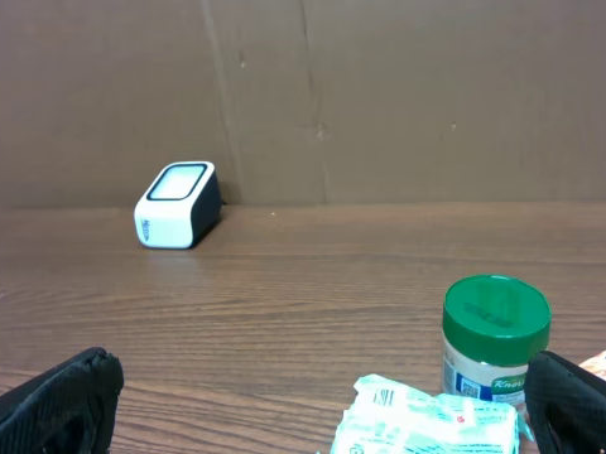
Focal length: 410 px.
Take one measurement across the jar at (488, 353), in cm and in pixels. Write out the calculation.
Real size ≈ 8.2 cm
Opposite edges: (478, 397), (507, 276)
Size in the image = √((507 - 478)² + (397 - 276)²) = 124 px
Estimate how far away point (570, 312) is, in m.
0.37
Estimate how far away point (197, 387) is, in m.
0.34
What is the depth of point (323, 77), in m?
0.57
